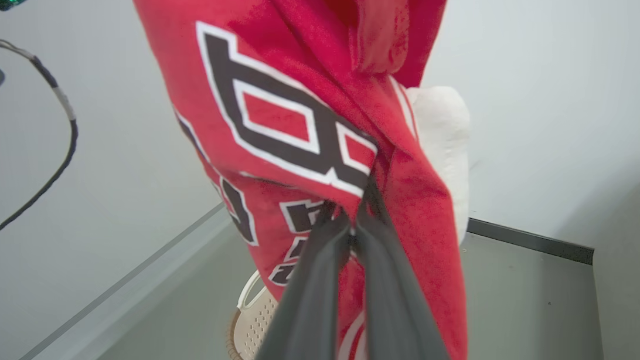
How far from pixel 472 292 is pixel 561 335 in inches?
6.41

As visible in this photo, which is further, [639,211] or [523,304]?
[523,304]

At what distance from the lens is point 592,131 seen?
41.8 centimetres

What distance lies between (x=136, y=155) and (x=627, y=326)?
0.891 meters

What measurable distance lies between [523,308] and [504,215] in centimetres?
18.6

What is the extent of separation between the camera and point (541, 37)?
0.398 meters

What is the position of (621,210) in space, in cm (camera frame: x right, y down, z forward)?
(51.7, 5.3, 44.9)

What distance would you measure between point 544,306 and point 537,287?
4.6 centimetres

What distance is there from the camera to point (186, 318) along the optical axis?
65.5cm

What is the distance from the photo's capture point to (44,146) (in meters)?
0.487

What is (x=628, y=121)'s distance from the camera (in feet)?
1.257

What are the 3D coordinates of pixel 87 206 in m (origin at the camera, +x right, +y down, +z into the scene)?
(-0.434, 0.049, 0.555)

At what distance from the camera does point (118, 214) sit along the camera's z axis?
0.603m

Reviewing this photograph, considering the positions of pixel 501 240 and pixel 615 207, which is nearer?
pixel 615 207

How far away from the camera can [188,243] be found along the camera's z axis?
0.709m

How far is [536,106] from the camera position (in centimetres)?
45.0

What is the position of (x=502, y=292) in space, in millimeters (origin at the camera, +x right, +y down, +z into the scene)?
(385, 238, 587)

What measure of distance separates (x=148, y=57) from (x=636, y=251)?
926 mm

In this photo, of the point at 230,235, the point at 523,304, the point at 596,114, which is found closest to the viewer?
the point at 596,114

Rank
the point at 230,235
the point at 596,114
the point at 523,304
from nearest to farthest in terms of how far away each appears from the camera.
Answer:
the point at 596,114 < the point at 523,304 < the point at 230,235

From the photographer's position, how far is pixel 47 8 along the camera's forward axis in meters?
0.446

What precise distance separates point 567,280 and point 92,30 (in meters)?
1.037
